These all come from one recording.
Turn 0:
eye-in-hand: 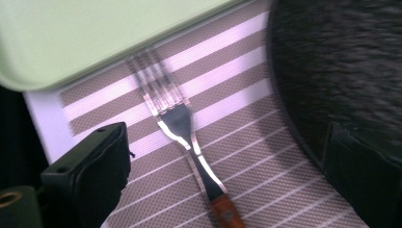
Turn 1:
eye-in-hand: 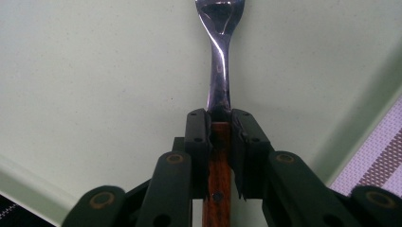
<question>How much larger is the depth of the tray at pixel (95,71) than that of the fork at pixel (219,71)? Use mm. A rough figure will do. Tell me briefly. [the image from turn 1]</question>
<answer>Around 41 mm deeper.</answer>
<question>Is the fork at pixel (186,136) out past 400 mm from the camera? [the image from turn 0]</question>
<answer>no</answer>
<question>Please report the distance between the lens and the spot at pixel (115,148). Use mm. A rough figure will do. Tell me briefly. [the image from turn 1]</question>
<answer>Approximately 138 mm.</answer>
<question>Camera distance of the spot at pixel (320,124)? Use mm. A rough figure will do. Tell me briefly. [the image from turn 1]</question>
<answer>Maybe 112 mm.</answer>
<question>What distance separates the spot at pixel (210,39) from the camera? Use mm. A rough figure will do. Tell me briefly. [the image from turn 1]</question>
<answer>Maybe 89 mm.</answer>
